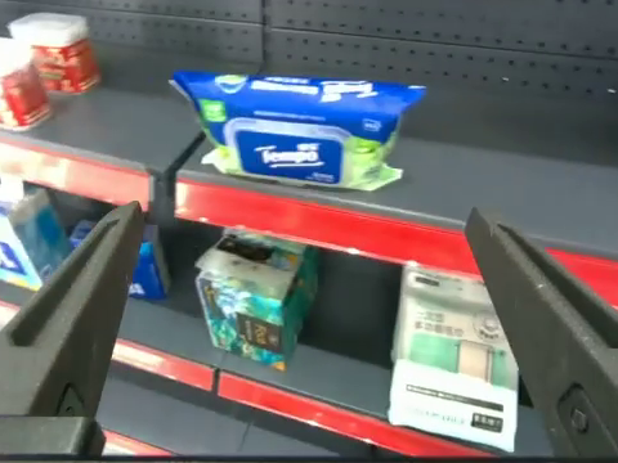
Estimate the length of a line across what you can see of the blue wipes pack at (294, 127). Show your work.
Physical size ≈ 9.0 cm
Endpoints: (290, 182), (298, 77)
Size in pixels = √((298 − 290)² + (182 − 77)²) = 105 px
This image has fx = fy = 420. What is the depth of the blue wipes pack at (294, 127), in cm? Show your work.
Distance from the camera = focal length × physical size / size in pixels = 420 × 9.0 / 105 = 36.0 cm
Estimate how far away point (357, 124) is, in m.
0.324
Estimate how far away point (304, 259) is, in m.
0.598
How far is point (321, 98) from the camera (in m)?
0.322
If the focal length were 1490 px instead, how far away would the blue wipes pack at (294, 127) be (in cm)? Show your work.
Distance from the camera = focal length × physical size / size in pixels = 1490 × 9.0 / 105 = 127.7 cm
